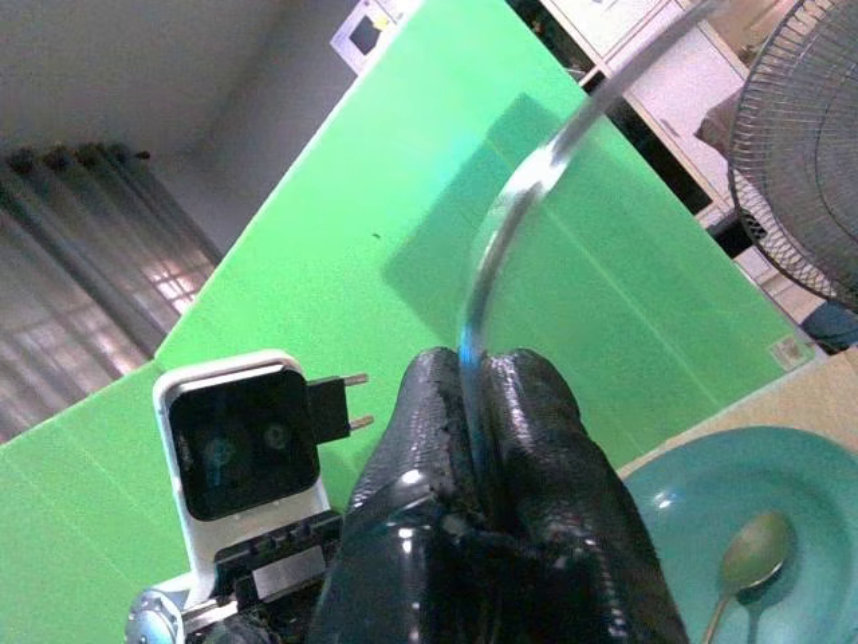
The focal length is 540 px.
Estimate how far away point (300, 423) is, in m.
0.190
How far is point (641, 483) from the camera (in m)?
0.448
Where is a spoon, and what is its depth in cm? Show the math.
Position in the image: (744, 556)
Opposite edges: (722, 559), (753, 588)
Size in the image = √((753 - 722)² + (588 - 559)²) = 42 px
Actual size ≈ 2.7 cm
Distance from the camera = focal length · actual size / size in the image = 540 · 2.7 / 42 = 34.7 cm
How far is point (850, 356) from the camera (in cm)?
43.0
